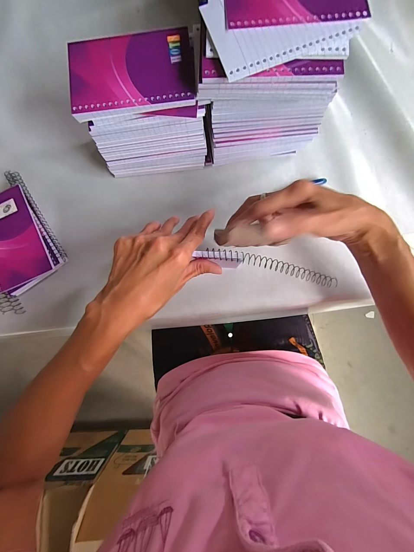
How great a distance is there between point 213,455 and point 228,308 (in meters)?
0.169

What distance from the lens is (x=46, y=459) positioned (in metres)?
0.239

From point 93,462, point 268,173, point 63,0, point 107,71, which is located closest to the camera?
point 107,71

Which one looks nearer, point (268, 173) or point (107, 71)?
point (107, 71)

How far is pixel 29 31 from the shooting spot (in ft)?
1.367

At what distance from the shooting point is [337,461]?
191 millimetres

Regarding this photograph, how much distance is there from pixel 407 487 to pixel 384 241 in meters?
0.201

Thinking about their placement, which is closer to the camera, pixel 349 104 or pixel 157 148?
pixel 157 148

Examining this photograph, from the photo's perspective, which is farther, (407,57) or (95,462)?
(95,462)

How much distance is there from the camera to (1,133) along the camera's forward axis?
376 millimetres

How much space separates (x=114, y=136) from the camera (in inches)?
11.37

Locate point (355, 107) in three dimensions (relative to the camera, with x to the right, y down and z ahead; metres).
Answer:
(0.219, -0.248, 0.360)

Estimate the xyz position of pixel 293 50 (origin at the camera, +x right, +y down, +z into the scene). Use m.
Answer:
(0.079, -0.205, 0.221)

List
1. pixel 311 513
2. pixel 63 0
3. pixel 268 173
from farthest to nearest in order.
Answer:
pixel 63 0
pixel 268 173
pixel 311 513

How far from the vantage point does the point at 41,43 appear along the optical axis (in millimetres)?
412

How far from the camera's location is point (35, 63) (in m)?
0.404

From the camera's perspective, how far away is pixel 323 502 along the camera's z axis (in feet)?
0.546

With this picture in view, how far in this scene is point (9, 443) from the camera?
0.766ft

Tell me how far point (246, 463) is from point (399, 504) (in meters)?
0.108

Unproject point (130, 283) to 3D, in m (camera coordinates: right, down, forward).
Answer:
(-0.071, 0.007, 0.228)

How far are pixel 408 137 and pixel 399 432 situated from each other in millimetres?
1377

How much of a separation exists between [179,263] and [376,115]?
37.3 cm

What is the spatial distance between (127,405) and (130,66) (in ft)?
4.185
